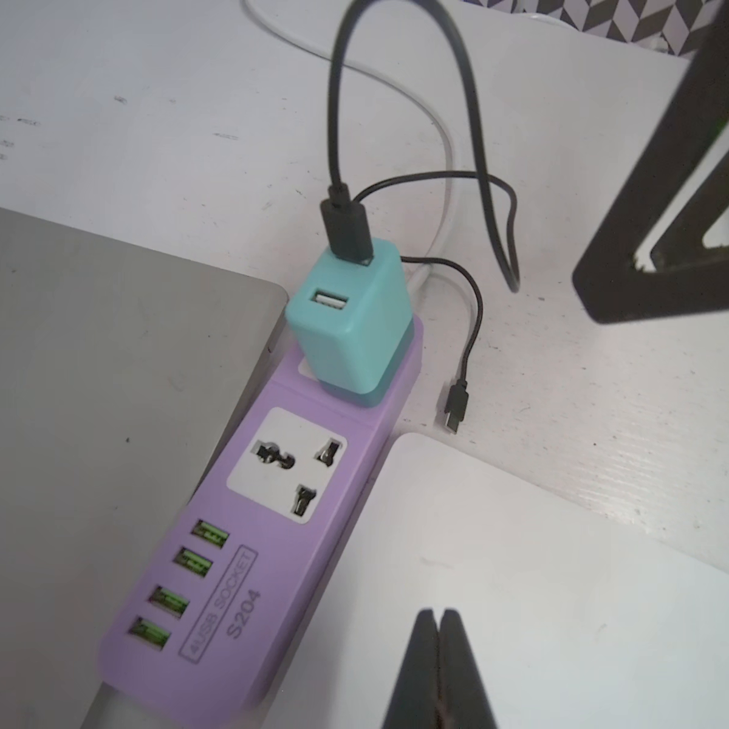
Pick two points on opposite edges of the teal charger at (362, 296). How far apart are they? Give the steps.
Actual span ≈ 5.2 cm
Opposite edges: (320, 382), (389, 242)
Apparent span = sqrt((389 - 320)^2 + (382 - 242)^2) = 156 px
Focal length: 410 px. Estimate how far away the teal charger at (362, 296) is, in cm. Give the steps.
Depth = focal length * actual span / apparent span = 410 * 5.2 / 156 = 13.7 cm
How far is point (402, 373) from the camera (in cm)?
16.9
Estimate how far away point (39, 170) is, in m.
0.243
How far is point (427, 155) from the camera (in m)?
0.271
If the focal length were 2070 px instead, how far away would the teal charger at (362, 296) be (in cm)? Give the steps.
Depth = focal length * actual span / apparent span = 2070 * 5.2 / 156 = 69.0 cm
